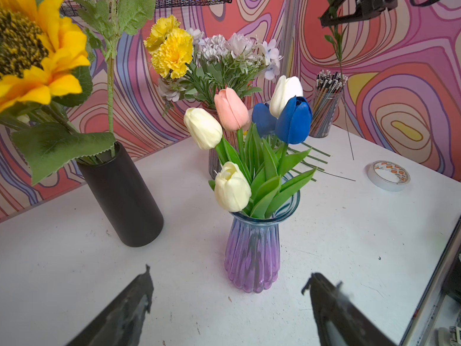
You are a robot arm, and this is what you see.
If you read the photo like a line of Hebrew text, does the black vase near <113, 178> come before or after the middle?
after
If you stood behind the camera looking the way it points, which hand would be on the side of the black vase near <113, 178>: right or left?
left
